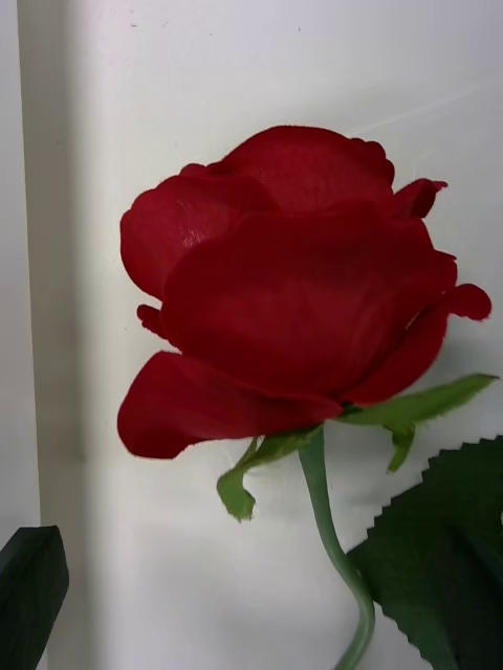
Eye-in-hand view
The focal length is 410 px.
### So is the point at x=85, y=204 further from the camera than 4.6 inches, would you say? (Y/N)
Y

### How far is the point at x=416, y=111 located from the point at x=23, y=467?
About 6.8 inches apart.

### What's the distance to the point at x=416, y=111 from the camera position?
Approximately 5.2 inches.

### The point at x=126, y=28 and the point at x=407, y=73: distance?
I'd say 4.0 inches.

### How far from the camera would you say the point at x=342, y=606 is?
The camera is 5.6 inches from the point at x=342, y=606.

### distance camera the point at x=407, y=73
I'd estimate 5.2 inches.

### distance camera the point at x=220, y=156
The point at x=220, y=156 sits about 5.7 inches away.

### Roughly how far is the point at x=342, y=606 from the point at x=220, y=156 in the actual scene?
They're about 6.5 inches apart.

